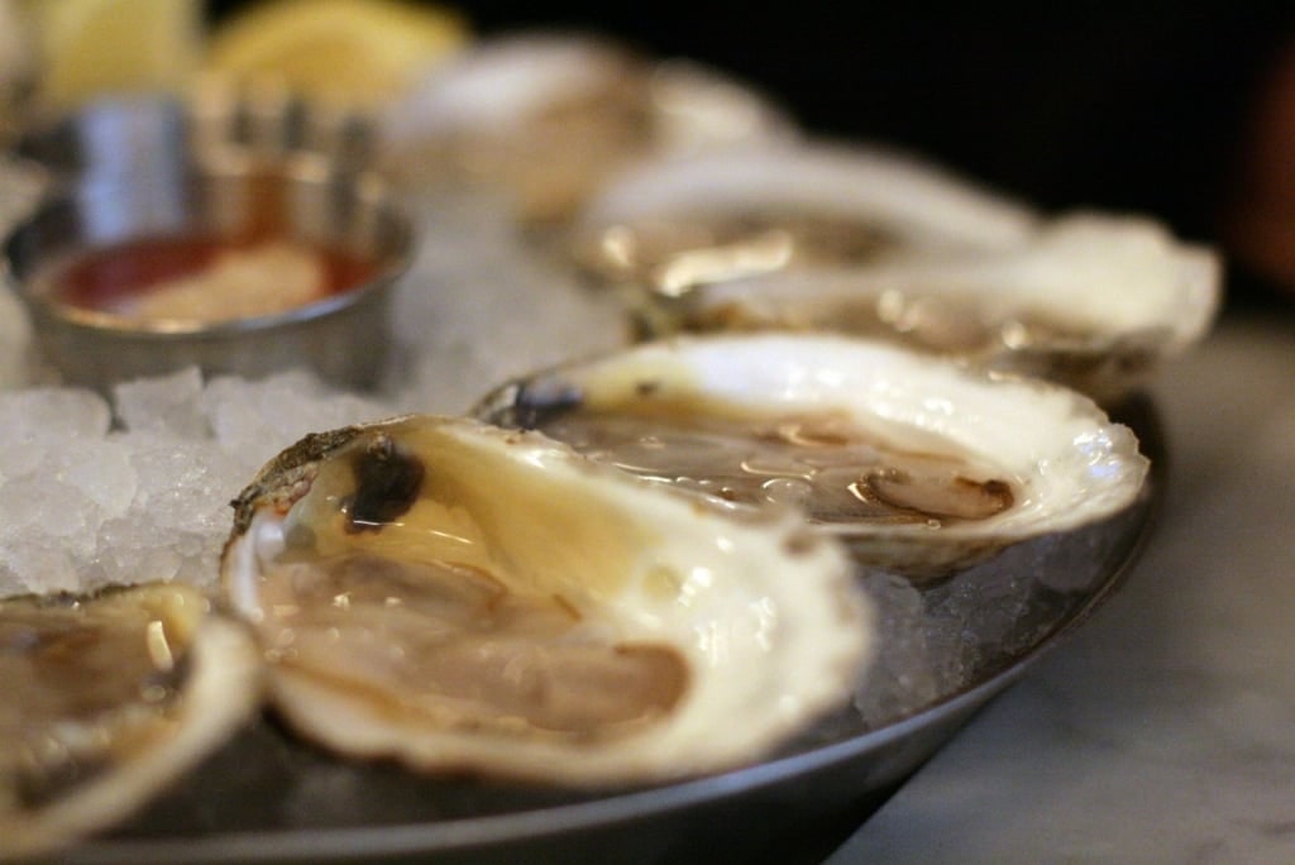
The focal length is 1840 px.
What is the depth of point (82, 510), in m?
0.22
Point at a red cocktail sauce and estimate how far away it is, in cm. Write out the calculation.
Position in the image: (173, 263)
Edge pixels: (55, 273), (371, 261)
Apparent size = √((371 - 55)² + (273 - 261)²) = 316 px
Actual size ≈ 4.9 cm
Distance from the camera = focal length · actual size / apparent size = 1840 · 4.9 / 316 = 28.5 cm
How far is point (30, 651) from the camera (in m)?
0.19
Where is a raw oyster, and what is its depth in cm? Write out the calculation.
Position in the image: (844, 441)
Edge pixels: (491, 395), (1138, 483)
Apparent size = √((1138 - 491)² + (483 - 395)²) = 653 px
Actual size ≈ 8.1 cm
Distance from the camera = focal length · actual size / apparent size = 1840 · 8.1 / 653 = 22.8 cm
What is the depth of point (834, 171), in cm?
35.3
